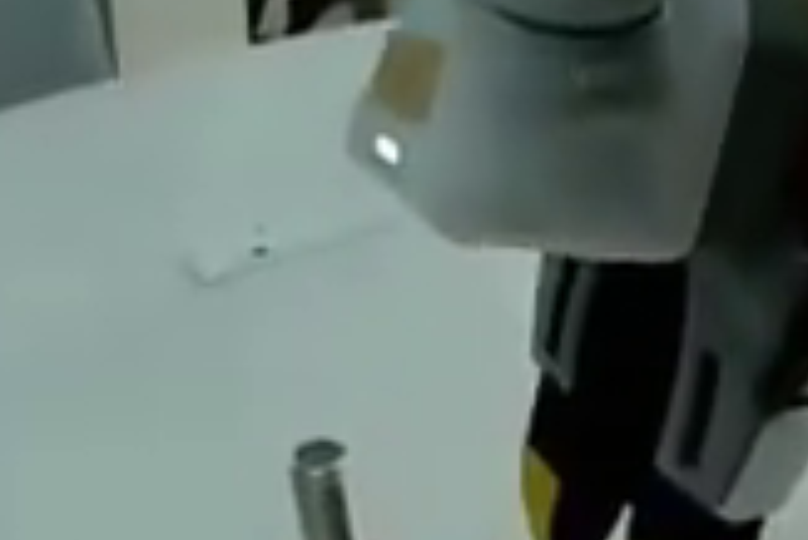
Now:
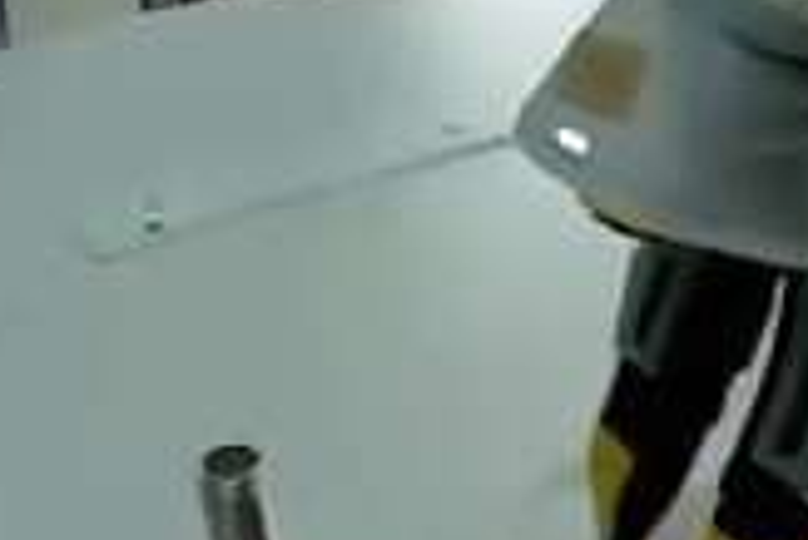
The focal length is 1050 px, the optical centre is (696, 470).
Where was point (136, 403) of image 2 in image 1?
[231, 418]
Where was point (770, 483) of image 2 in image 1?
moved
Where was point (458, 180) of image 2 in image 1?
hidden
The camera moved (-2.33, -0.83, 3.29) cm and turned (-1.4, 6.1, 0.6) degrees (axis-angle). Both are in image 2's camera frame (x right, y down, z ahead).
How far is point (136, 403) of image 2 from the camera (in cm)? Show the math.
Match in image 1: (231, 418)
Lens distortion: too large to triangulate
Estimated depth ~ 36.7 cm
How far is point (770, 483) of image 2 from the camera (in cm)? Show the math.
Match in image 1: it moved, so can't triangulate
Estimated depth ~ 26.2 cm
